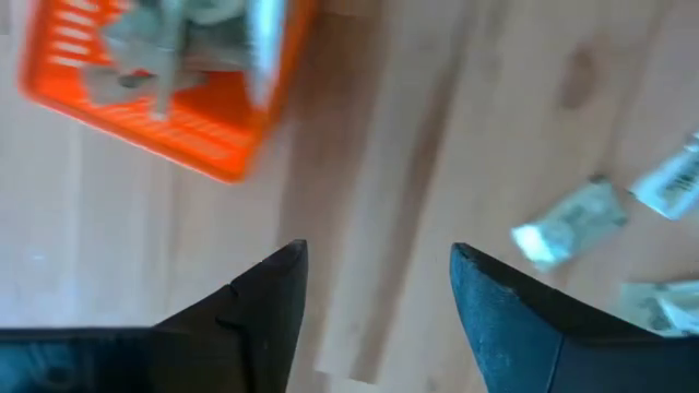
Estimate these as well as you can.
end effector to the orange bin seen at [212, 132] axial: 3.9 inches
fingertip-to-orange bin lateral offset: left by 3.5 inches
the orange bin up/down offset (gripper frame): up by 0.9 inches
